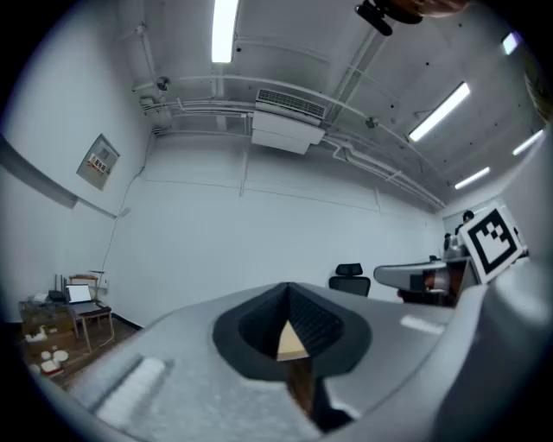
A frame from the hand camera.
Question: Estimate the distance from the camera to the point at <266, 227>. Give it in meters. Return JSON.
Answer: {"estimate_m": 1.71}

Question: distance camera the point at <347, 222>
Give it in meters. Return JSON.
Answer: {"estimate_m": 2.06}

Question: Guess how far the point at <375, 265> is from the lens. Give it in meters. Return JSON.
Answer: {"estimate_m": 1.92}

